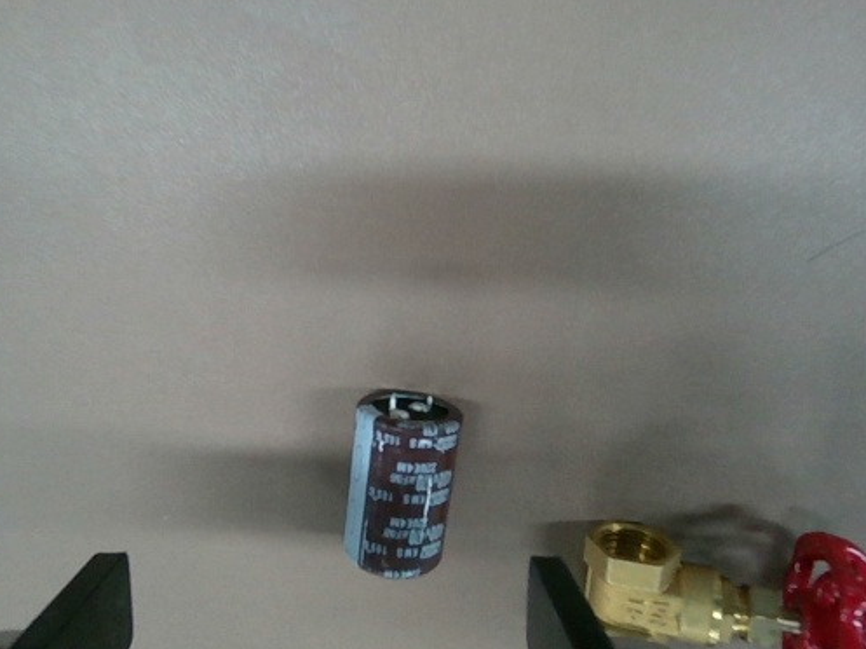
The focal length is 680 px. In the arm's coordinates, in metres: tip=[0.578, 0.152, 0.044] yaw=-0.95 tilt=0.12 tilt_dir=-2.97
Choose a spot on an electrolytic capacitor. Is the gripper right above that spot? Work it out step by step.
Electrolytic capacitor: at (405, 484)
Where the gripper would land: (341, 532)
Gap right in the picture ~ 0.019 m
Gap up in the picture ~ 0.018 m
Picture right, in the arm's axes = (cos(yaw), sin(yaw)) = (cos(-0.95), sin(-0.95)) = (0.582, -0.813)
Picture up, in the arm's axes = (-sin(yaw), cos(yaw)) = (0.813, 0.582)
Move = gap right * picture right + gap up * picture up = 0.019 * (0.582, -0.813) + 0.018 * (0.813, 0.582) = (0.026, -0.005) m
Goal = tip + move = (0.578, 0.152) + (0.026, -0.005) = (0.604, 0.147) m
Distance to move = sqrt(0.026**2 + (-0.005)**2) = 0.026 m
Lined up (within 0.02 m)? 0.026 >= 0.02, so no
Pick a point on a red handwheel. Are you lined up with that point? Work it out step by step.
Red handwheel: at (840, 623)
Where the gripper would land: (341, 532)
Gap right in the picture ~ 0.128 m
Gap up in the picture ~ -0.013 m
Picture right, in the arm's axes = (cos(yaw), sin(yaw)) = (cos(-0.95), sin(-0.95)) = (0.582, -0.813)
Picture up, in the arm's axes = (-sin(yaw), cos(yaw)) = (0.813, 0.582)
Move = gap right * picture right + gap up * picture up = 0.128 * (0.582, -0.813) + (-0.013) * (0.813, 0.582) = (0.064, -0.112) m
Goal = tip + move = (0.578, 0.152) + (0.064, -0.112) = (0.642, 0.040) m
Distance to move = sqrt(0.064**2 + (-0.112)**2) = 0.129 m
Lined up (within 0.02 m)? 0.129 >= 0.02, so no
